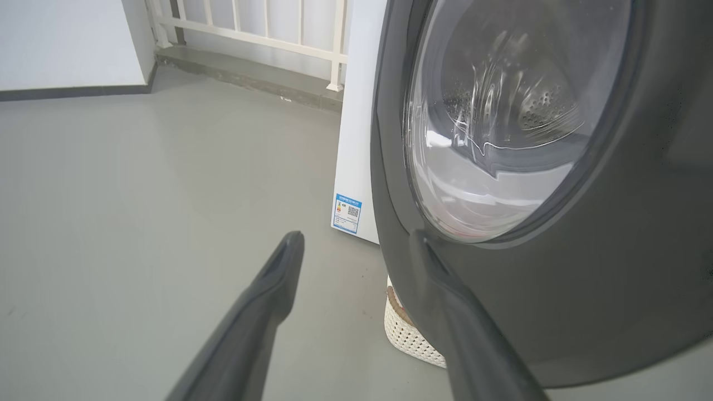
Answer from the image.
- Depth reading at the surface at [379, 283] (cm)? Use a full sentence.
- From the lens, the surface at [379, 283] is about 64.3 cm away.
